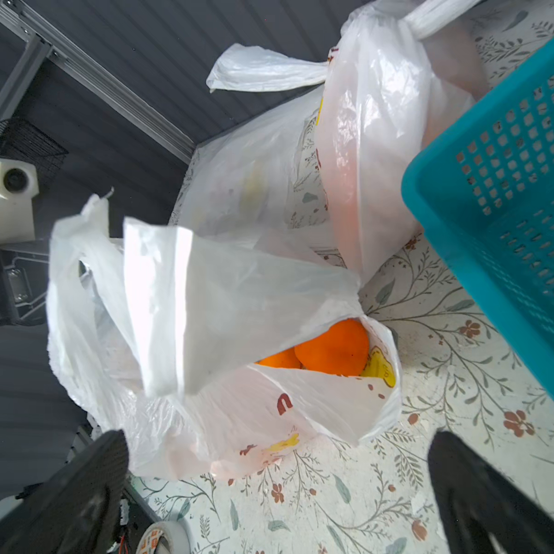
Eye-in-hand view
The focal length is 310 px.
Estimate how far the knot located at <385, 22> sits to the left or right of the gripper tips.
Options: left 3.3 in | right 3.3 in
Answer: right 3.3 in
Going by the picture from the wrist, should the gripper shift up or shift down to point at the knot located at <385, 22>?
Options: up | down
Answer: up
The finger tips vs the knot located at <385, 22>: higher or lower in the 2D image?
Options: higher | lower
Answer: lower
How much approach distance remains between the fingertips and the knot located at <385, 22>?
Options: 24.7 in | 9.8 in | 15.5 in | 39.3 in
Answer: 9.8 in
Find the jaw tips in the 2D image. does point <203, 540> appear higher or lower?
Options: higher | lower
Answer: lower
